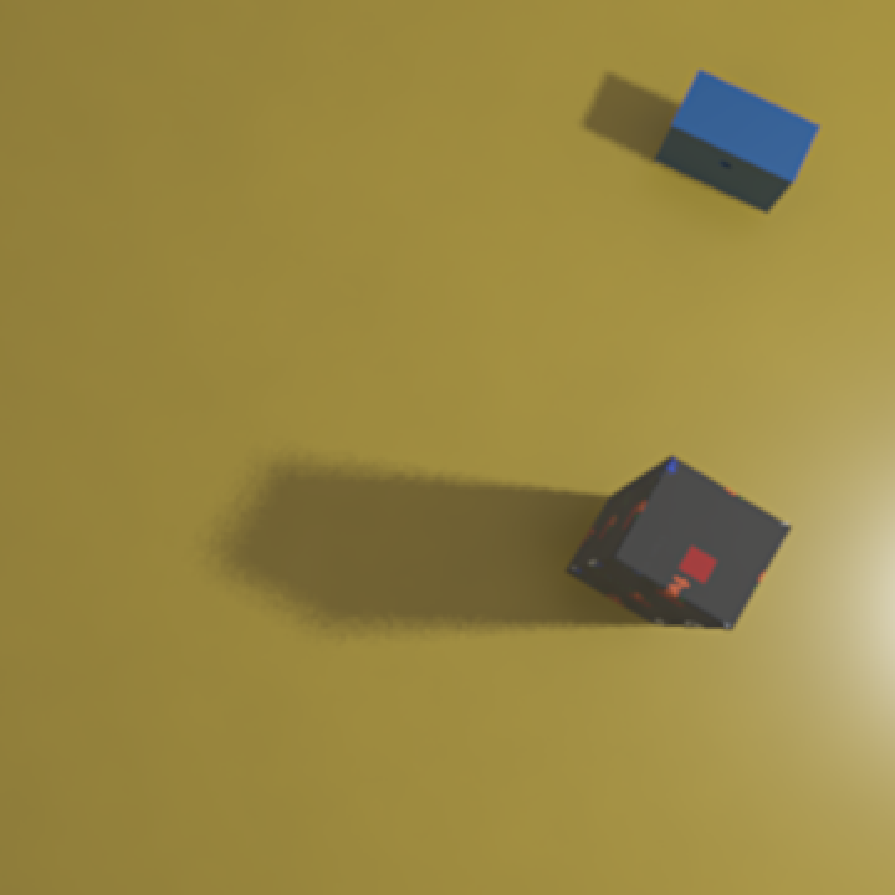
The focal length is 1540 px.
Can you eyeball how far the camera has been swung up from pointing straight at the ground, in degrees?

6

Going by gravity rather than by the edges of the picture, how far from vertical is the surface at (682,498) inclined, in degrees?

90

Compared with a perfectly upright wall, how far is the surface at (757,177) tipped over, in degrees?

1

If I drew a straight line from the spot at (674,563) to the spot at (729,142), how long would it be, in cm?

24.5

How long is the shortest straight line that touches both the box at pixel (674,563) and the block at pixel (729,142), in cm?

16.0

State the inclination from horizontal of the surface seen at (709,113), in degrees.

0

